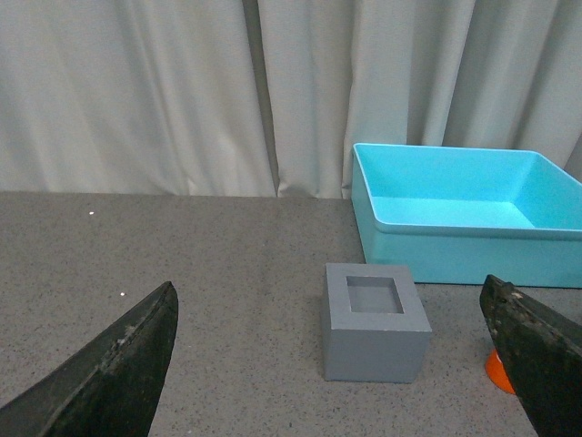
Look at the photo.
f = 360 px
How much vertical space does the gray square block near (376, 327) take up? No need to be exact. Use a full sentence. In this pose, the height of the gray square block near (376, 327) is 8cm.
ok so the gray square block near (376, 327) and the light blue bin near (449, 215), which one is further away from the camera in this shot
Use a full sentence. Looking at the gray square block near (376, 327) and the light blue bin near (449, 215), the one further back is the light blue bin.
